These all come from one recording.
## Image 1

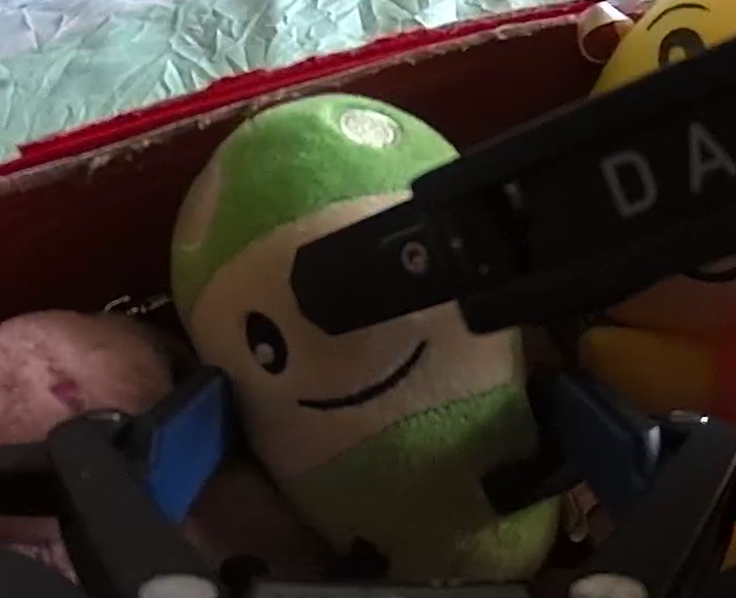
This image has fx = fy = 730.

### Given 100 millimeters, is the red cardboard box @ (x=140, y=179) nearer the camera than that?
Nope.

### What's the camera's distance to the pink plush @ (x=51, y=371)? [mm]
Around 146 millimeters.

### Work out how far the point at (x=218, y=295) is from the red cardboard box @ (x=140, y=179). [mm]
Around 54 millimeters.

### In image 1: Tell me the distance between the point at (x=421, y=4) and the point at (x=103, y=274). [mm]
Around 315 millimeters.

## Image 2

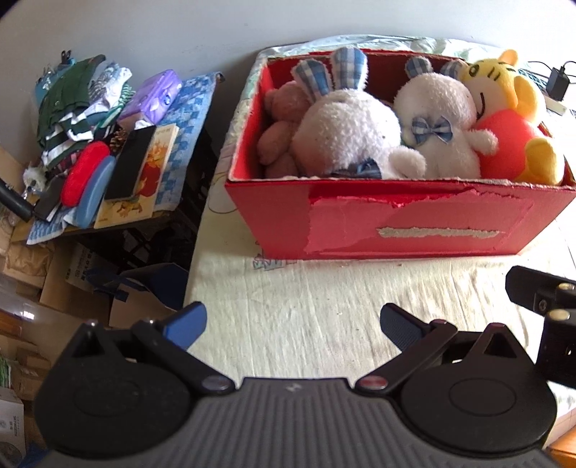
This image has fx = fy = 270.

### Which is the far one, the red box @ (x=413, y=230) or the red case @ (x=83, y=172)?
The red case.

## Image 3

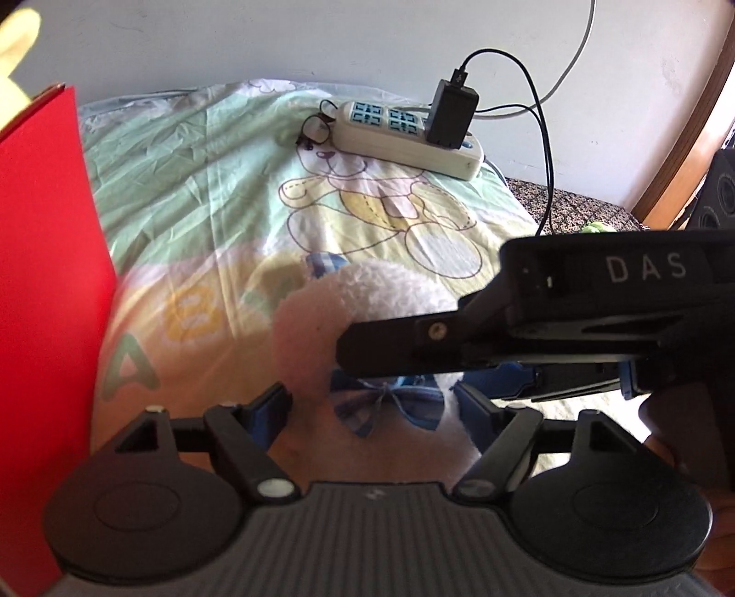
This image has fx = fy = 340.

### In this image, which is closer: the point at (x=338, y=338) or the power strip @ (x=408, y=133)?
The point at (x=338, y=338).

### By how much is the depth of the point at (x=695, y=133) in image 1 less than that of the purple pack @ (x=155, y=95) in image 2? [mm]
401 millimeters.

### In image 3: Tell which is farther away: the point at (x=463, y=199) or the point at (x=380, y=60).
The point at (x=380, y=60).

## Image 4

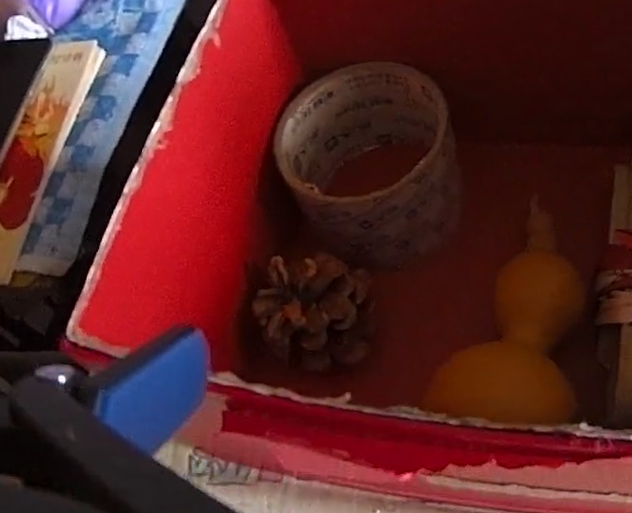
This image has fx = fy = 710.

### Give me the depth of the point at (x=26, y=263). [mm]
Around 459 millimeters.

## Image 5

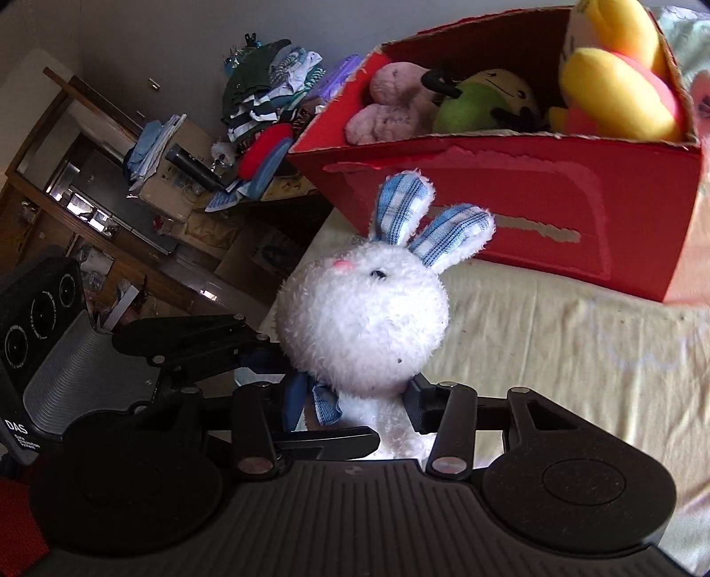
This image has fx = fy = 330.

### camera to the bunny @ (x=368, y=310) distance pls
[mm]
Around 114 millimeters.

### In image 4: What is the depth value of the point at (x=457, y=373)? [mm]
Around 258 millimeters.

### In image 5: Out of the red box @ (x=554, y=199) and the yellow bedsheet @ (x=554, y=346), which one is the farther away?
The yellow bedsheet.

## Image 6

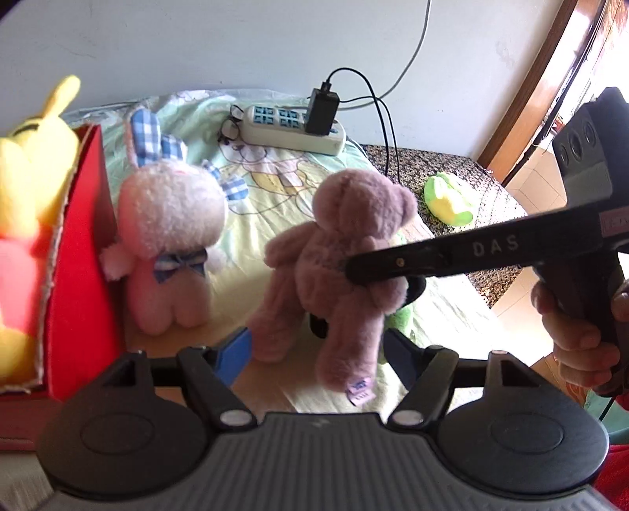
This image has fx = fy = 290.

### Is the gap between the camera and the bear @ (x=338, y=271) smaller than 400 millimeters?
Yep.

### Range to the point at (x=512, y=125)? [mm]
Around 1001 millimeters.

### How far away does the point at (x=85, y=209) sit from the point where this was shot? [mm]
Around 129 millimeters.

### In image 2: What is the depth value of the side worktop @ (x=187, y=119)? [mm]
Around 474 millimeters.

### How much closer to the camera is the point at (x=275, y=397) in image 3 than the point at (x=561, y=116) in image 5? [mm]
67 millimeters.

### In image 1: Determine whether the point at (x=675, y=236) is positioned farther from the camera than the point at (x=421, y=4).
Nope.

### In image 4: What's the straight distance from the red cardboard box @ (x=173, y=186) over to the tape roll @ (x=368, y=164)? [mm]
Around 145 millimeters.

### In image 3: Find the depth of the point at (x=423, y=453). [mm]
Around 117 millimeters.

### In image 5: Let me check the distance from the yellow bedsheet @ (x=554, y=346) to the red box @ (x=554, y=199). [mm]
Around 103 millimeters.

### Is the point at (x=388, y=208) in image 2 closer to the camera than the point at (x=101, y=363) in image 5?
Nope.

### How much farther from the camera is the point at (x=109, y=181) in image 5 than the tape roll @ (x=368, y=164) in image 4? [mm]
2700 millimeters.

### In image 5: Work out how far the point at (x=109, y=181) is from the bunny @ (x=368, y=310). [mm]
Around 4433 millimeters.

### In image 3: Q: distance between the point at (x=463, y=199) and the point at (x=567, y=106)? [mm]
Around 564 millimeters.

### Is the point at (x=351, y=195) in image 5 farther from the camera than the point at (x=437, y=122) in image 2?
Yep.

